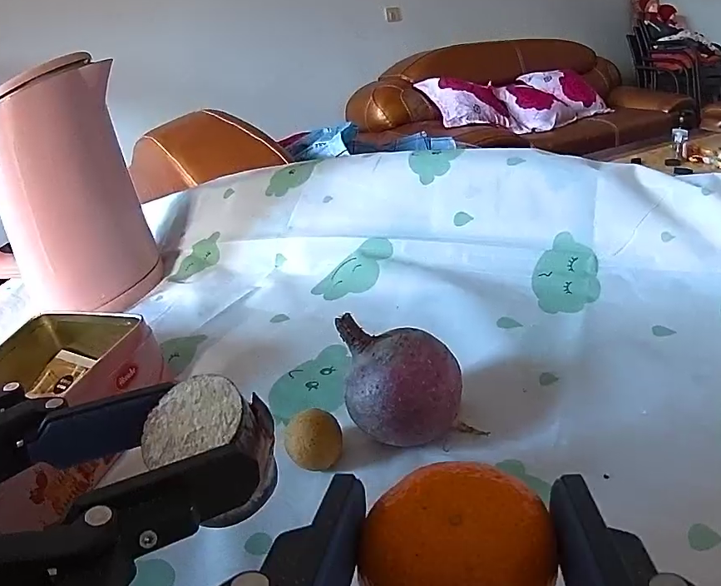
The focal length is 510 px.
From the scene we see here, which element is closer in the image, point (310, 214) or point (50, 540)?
point (50, 540)

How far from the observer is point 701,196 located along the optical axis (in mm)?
274

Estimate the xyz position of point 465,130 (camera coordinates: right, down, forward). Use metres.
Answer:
(0.435, -0.722, 2.134)

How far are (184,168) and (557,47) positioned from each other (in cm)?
277.0

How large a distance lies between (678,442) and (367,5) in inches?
117.27

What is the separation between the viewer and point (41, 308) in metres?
0.421

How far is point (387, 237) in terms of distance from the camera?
37.6cm

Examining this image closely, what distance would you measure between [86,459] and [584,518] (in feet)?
0.479

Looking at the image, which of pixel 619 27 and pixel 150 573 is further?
pixel 619 27

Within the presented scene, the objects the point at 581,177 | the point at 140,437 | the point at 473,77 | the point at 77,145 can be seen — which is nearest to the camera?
the point at 140,437

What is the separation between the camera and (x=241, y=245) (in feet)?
1.442

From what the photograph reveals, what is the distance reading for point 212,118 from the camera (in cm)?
146.5

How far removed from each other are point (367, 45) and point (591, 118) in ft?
4.358

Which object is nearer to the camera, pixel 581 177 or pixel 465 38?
pixel 581 177

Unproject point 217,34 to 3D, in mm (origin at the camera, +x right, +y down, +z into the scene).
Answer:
(-774, -1318, 2308)

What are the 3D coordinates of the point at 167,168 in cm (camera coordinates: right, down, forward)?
(-57.2, -36.9, 139.5)

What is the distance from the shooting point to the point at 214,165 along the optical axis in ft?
4.377

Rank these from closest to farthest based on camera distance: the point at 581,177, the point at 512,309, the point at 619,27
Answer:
the point at 512,309 < the point at 581,177 < the point at 619,27

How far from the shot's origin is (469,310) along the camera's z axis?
29.0cm

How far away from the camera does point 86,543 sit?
88 mm

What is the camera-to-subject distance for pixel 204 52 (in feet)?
7.582

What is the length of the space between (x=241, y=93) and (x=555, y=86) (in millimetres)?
1739

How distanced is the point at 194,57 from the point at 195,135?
3.907 ft
